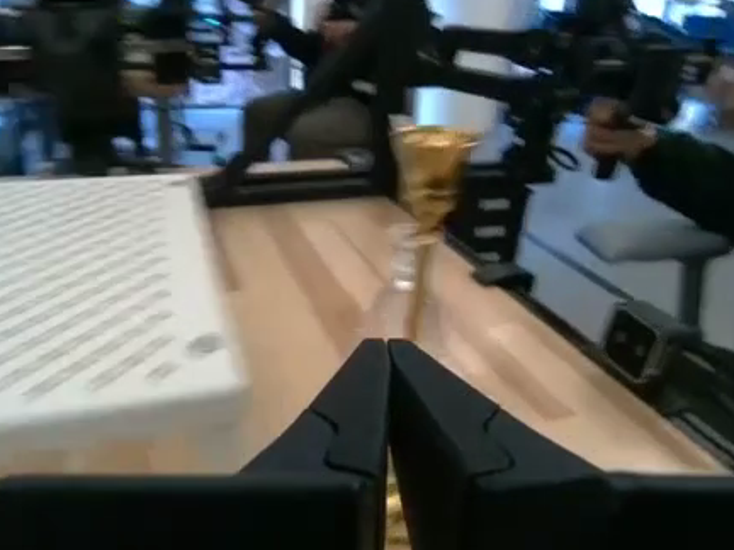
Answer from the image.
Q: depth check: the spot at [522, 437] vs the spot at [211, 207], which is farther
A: spot at [211, 207]
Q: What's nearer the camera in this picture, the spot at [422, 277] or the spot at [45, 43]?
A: spot at [422, 277]
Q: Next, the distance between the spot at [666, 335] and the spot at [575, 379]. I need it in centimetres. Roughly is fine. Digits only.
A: 8
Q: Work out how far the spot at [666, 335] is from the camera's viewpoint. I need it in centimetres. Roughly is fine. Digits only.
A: 39
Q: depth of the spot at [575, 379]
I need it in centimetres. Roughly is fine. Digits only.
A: 44
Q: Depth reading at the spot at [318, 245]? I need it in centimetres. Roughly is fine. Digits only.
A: 67
